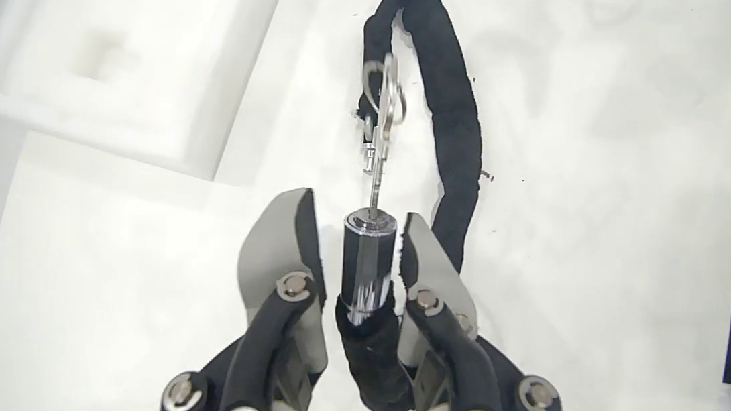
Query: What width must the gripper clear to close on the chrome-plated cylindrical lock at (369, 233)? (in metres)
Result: around 0.015 m
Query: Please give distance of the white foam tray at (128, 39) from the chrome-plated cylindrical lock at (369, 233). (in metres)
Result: around 0.270 m
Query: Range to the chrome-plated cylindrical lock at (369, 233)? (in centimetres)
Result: around 9.4 cm
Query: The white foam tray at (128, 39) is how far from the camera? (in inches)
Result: around 9.2 in
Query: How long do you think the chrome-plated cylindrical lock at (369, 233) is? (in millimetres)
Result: around 34 mm
